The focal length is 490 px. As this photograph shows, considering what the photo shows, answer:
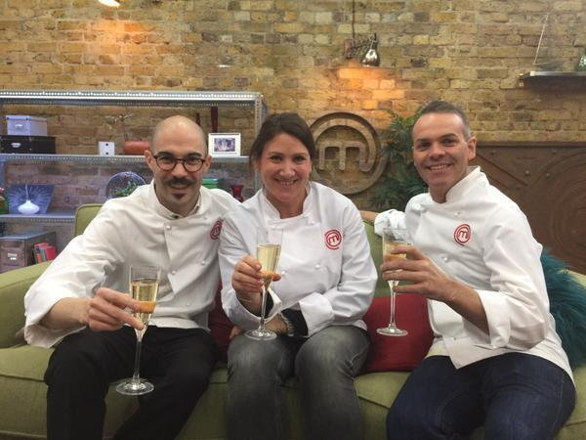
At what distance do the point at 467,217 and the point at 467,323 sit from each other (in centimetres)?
42

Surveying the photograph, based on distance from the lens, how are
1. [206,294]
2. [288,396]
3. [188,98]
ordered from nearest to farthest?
[288,396], [206,294], [188,98]

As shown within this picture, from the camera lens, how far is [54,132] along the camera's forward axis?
4.51 metres

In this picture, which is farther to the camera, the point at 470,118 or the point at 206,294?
the point at 470,118

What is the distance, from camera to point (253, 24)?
14.3 ft

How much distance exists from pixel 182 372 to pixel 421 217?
108 cm

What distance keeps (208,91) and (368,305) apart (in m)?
2.96

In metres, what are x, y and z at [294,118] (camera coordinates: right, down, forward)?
(0.01, -0.40, 1.92)

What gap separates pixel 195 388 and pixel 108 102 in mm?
3372

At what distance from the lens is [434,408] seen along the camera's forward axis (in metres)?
1.47

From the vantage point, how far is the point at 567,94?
4305 millimetres

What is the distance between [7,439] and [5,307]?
546mm

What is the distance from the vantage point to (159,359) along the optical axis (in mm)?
1784

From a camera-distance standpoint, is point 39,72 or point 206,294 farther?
point 39,72

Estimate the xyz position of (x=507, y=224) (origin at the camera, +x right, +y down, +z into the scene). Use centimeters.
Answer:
(70, 1, 158)

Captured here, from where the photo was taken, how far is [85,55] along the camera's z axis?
439 centimetres

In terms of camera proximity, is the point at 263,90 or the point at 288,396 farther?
the point at 263,90

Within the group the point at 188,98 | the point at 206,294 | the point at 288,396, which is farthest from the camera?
the point at 188,98

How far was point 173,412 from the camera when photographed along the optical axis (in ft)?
5.21

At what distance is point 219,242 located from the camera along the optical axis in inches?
81.4

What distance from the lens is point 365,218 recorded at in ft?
8.79

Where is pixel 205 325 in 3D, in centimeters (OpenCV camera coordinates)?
(-37, 45, 206)

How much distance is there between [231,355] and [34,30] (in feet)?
13.3
